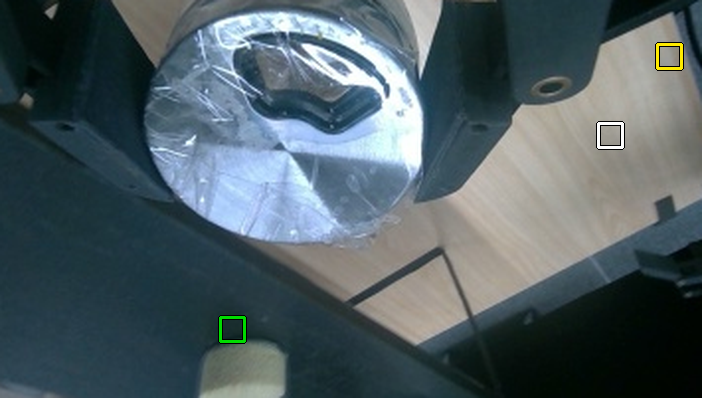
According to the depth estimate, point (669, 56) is 18 inches from the camera.
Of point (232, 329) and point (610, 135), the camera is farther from point (610, 135).
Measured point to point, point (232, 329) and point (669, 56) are 20 inches apart.
